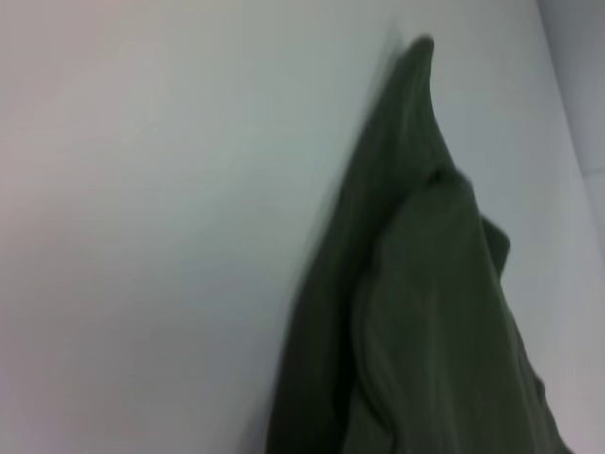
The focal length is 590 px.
Looking through the camera, pixel 591,50 is about 32 in away.
The distance between the camera and pixel 97,124 comes out to 5 in.
Measured from the camera, the farther of pixel 113,23 and pixel 584,39 is pixel 584,39.
Pixel 18,180 has a depth from the camera of 4 in.
The camera sees pixel 268,323 at a depth of 6 in.
The distance between the camera and pixel 461,55 comes out to 16 in.
Between pixel 97,124 and pixel 584,39, the distance is 33 in.
